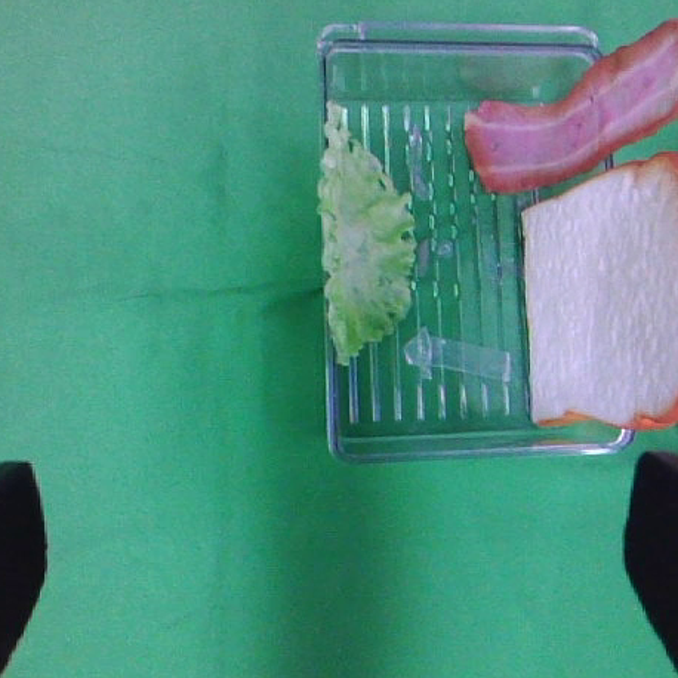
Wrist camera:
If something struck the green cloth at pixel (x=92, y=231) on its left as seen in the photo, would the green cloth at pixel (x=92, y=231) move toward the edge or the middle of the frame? The middle
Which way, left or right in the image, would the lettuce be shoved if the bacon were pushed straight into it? Left
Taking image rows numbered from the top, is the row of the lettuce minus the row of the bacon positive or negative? Positive
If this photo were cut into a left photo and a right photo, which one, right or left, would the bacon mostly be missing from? Left
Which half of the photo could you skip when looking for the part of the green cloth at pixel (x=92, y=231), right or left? Right
